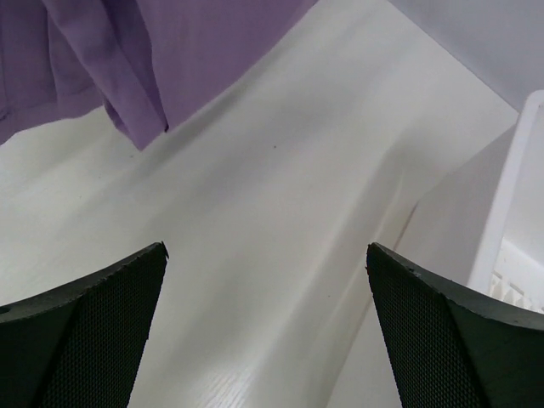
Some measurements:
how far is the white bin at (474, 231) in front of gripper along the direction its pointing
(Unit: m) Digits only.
0.042
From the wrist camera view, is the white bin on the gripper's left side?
No
